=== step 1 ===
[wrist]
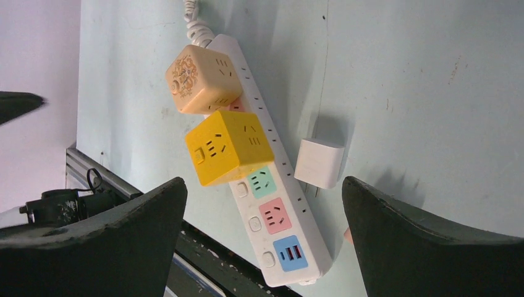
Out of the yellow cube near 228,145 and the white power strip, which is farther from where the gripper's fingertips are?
the white power strip
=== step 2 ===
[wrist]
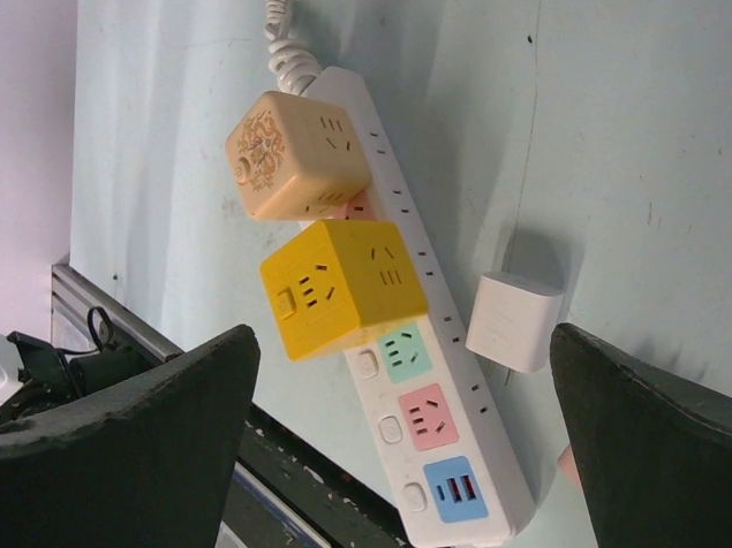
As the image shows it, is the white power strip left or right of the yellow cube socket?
right
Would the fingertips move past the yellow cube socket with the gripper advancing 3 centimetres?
no
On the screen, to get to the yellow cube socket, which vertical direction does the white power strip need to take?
up
